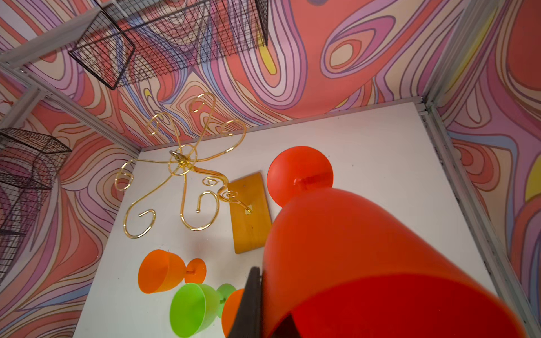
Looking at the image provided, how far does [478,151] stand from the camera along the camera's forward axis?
455 mm

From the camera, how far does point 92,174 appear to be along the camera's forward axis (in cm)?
76.8

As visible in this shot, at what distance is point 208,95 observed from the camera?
659mm

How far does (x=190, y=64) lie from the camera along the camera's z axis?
1.883 ft

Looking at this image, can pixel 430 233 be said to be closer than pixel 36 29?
Yes

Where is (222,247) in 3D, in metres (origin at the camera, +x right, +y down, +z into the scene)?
(-0.111, 0.224, 0.575)

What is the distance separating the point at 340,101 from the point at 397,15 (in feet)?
0.790

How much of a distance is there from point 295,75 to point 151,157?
71.0cm

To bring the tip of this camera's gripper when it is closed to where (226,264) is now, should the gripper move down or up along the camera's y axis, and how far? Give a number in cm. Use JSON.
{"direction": "down", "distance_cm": 21.1}

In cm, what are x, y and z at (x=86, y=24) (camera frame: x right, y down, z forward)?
(-41.4, -32.5, 45.4)

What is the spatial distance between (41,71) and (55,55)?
0.342ft

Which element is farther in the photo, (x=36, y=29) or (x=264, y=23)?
(x=36, y=29)

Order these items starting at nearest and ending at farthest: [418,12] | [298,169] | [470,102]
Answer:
1. [298,169]
2. [418,12]
3. [470,102]

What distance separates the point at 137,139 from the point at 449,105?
117.3 centimetres

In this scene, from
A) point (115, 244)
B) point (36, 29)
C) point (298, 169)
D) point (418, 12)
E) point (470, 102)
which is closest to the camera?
point (298, 169)

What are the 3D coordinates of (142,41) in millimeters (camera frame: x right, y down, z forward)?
(-322, -331, 522)

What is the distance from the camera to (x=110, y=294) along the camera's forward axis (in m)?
0.629

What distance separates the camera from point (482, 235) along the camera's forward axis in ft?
1.387

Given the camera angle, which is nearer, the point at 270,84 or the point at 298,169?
the point at 298,169

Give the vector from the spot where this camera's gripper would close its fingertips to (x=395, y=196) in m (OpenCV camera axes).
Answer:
(0.352, 0.017, 0.392)

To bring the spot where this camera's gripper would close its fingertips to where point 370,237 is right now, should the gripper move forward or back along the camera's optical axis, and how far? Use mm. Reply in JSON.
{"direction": "back", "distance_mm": 31}

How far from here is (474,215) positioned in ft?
1.456

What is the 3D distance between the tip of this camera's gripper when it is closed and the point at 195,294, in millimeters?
402

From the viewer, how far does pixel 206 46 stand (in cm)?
52.4

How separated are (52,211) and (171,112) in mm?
506

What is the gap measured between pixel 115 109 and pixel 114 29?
32.6cm

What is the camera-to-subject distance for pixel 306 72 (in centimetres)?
56.6
